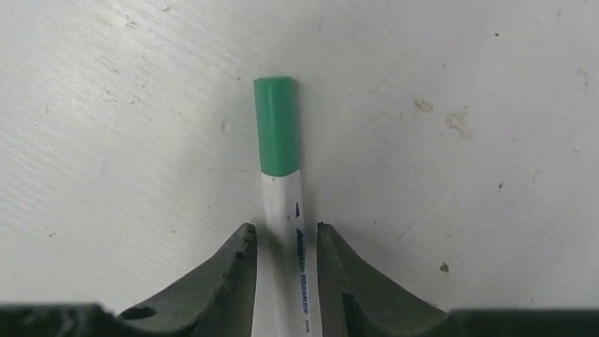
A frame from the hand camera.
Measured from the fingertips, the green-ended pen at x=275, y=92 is 5 centimeters away.
